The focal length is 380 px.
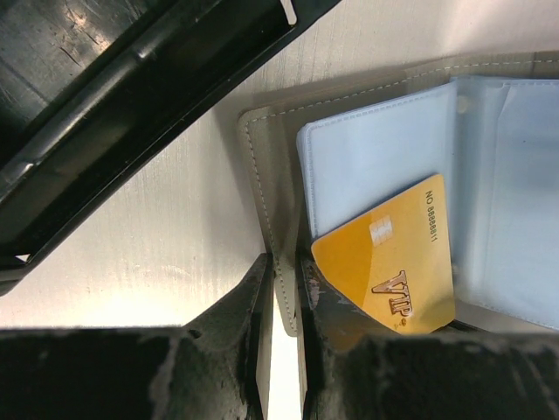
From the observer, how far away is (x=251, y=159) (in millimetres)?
129

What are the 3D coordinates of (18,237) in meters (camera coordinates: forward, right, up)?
(0.094, -0.064, -0.007)

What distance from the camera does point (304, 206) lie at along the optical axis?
13.9 cm

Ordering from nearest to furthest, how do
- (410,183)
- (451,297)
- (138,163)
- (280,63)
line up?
(138,163) → (280,63) → (410,183) → (451,297)

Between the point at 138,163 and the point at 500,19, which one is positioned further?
the point at 500,19

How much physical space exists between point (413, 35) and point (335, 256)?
7.8cm

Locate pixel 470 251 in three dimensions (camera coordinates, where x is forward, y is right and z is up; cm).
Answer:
(15.5, 8.0, -1.7)

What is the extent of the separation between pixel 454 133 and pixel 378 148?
0.033 m

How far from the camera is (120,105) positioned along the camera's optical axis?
0.079 m

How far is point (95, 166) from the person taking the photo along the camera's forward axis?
8.9 cm

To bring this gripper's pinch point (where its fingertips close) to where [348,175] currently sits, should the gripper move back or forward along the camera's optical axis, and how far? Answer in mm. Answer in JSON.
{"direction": "back", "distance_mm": 20}

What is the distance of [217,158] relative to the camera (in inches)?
5.02

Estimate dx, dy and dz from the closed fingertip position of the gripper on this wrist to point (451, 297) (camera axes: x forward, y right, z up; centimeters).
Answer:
(1.7, 7.5, -2.0)

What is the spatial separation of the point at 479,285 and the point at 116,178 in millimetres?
146

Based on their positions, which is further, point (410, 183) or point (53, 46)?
point (410, 183)

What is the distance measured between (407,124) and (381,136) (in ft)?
0.035

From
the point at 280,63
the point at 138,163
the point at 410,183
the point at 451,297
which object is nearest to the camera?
the point at 138,163

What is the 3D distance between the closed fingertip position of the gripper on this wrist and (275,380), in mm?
72

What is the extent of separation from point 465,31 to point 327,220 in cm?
7.7

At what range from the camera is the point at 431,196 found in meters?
0.144

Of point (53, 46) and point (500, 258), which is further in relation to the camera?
point (500, 258)

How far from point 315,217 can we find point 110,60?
8.1 centimetres

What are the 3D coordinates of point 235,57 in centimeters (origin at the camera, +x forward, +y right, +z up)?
(8.5, -1.0, 3.4)

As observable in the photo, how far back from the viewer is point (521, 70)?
0.427ft

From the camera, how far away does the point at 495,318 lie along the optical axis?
6.13 inches

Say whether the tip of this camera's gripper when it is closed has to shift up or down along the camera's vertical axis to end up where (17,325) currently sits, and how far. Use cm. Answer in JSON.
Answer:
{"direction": "down", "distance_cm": 2.5}

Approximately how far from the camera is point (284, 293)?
6.14 inches
